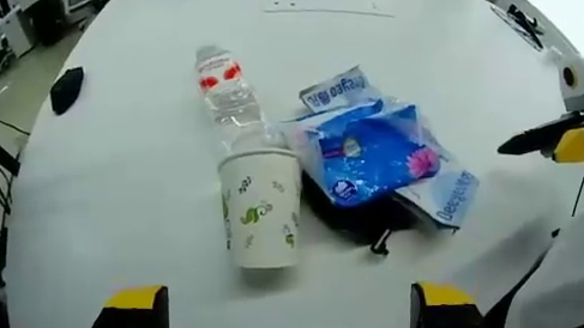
| the paper cup - width | 2 inches |
| nearer to lens (the paper cup / the bottle) | The paper cup |
| d(the bottle at 241,125, the paper cup at 260,178) | 5 inches |
| the paper cup max extent | 3 inches |
